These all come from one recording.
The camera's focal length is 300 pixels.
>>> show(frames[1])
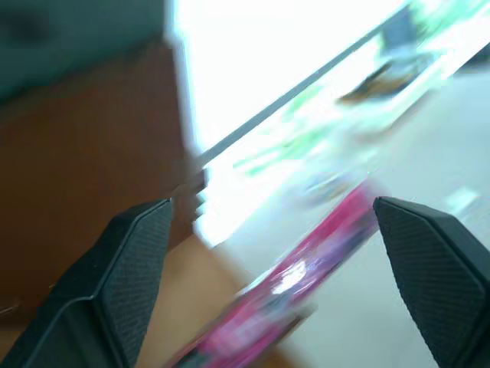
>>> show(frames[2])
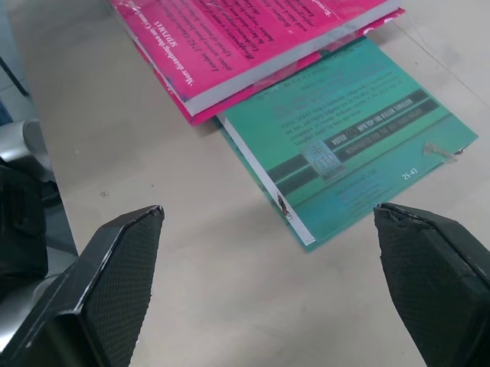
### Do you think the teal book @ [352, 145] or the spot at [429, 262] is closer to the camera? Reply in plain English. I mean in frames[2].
The nearer to the camera, of the teal book @ [352, 145] and the spot at [429, 262], is the spot at [429, 262].

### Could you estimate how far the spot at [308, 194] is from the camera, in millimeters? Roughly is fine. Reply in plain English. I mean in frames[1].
The spot at [308, 194] has a depth from the camera of 616 mm.

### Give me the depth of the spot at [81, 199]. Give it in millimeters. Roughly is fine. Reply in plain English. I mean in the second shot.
The z-distance from the camera to the spot at [81, 199] is 238 mm.

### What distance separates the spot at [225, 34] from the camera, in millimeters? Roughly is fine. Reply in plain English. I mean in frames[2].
The depth of the spot at [225, 34] is 251 mm.

